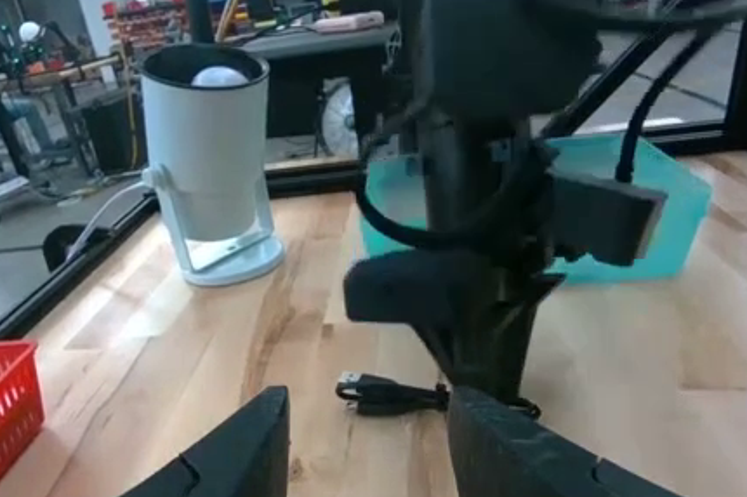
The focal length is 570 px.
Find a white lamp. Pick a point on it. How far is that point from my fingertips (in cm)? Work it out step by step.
Where the fingertips would meet: pixel (372, 413), depth ~ 11.0 cm
White lamp: pixel (204, 80), depth ~ 56.2 cm
Forward = object depth - fingertip depth = 56.2 - 11.0 = 45.2 cm
Right of the fingertips ~ -12.6 cm
Down from the fingertips ~ -25.4 cm
Distance = sqrt(forward**2 + right**2 + down**2) = sqrt(45.2**2 + (-12.6)**2 + (-25.4)**2) = 53.4 cm
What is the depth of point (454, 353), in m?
0.303
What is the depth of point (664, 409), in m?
0.392
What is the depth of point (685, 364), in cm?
42.9
